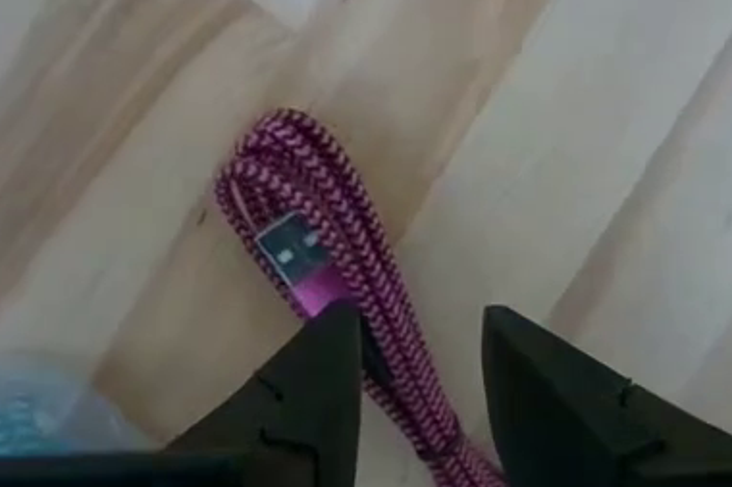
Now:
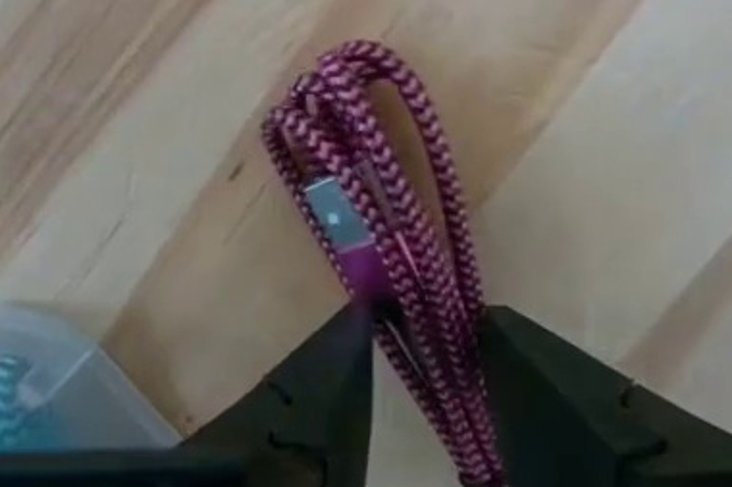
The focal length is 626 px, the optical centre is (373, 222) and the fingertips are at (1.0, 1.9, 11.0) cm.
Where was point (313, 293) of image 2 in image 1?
[269, 322]
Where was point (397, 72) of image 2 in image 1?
[322, 137]
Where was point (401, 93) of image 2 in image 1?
[327, 154]
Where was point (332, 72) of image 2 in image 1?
[276, 127]
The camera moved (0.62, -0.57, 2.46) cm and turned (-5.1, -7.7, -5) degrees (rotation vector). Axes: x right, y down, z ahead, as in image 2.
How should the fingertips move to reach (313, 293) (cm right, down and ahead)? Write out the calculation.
In image 1: (269, 322)
Lens distortion: small
Without the rotation = (269, 322) rotated by (5.1, 7.7, 5) degrees = (349, 259)
Shift in x = 349 − 313 = 36 px
Pixels from centre = 349 − 373 = -24 px
Depth = (focal length × move right − pixels from centre × move ahead) ÷ shift = (626 × 0.62 − (-24) × 2.46) ÷ 36 = (388.12 − (-59.04)) ÷ 36 = 447.16 ÷ 36 = 12.4 cm
Right of the camera = (x − centre x) × depth ÷ focal length = (313 − 373) × 12.4 ÷ 626 = -1.2 cm
Down from the camera = (y − centre y) × depth ÷ focal length = (293 − 222) × 12.4 ÷ 626 = 1.4 cm
From the fingertips = (right, down, depth) − fingertips = (-1.2, 1.4, 12.4) − (1.0, 1.9, 11.0) = (-2.2, -0.5, 1.4) cm
Would the fingertips close on that exact spot? no
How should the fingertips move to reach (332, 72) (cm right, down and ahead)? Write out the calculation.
In image 1: (276, 127)
Lens distortion: small
Without the rotation = (276, 127) rotated by (5.1, 7.7, 5) degrees = (371, 66)
Shift in x = 371 − 332 = 39 px
Pixels from centre = 371 − 373 = -2 px
Depth = (focal length × move right − pixels from centre × move ahead) ÷ shift = (626 × 0.62 − (-2) × 2.46) ÷ 39 = (388.12 − (-4.92)) ÷ 39 = 393.04 ÷ 39 = 10.1 cm
Right of the camera = (x − centre x) × depth ÷ focal length = (332 − 373) × 10.1 ÷ 626 = -0.7 cm
Down from the camera = (y − centre y) × depth ÷ focal length = (72 − 222) × 10.1 ÷ 626 = -2.4 cm
From the fingertips = (right, down, depth) − fingertips = (-0.7, -2.4, 10.1) − (1.0, 1.9, 11.0) = (-1.7, -4.3, -0.9) cm
Would the fingertips close on that exact spot? no
